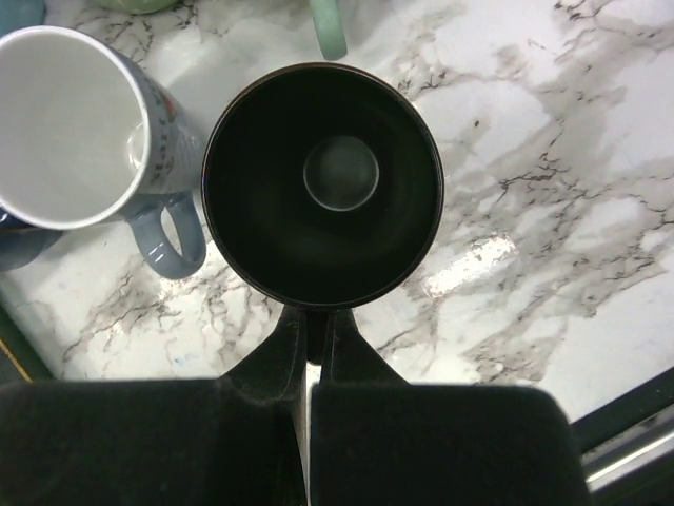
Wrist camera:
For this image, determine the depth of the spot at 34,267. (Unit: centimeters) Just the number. 24.4
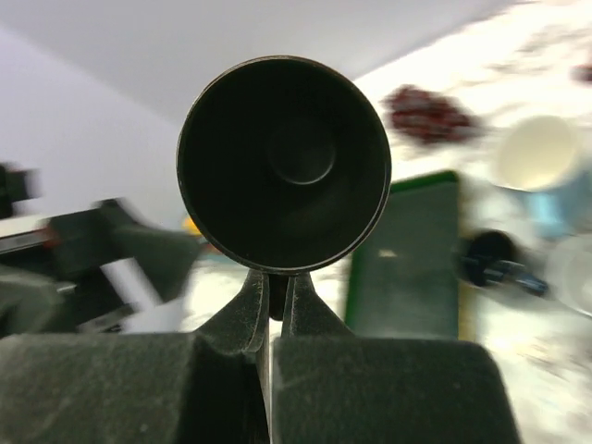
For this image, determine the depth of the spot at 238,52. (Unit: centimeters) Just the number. 70.9
